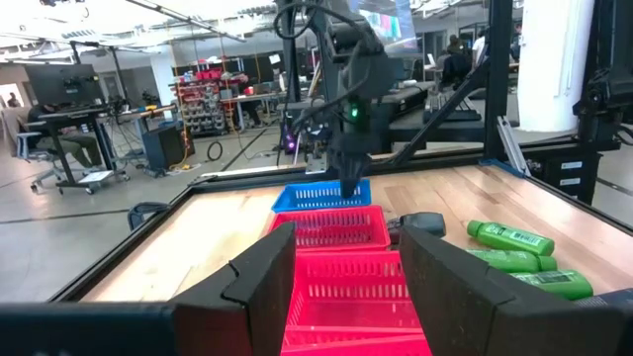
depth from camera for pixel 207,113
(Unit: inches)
171.1
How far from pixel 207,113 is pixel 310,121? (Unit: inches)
166.3
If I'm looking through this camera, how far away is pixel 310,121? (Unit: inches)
19.2
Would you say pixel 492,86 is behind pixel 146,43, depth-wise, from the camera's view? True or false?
false
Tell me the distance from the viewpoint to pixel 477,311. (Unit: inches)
2.5
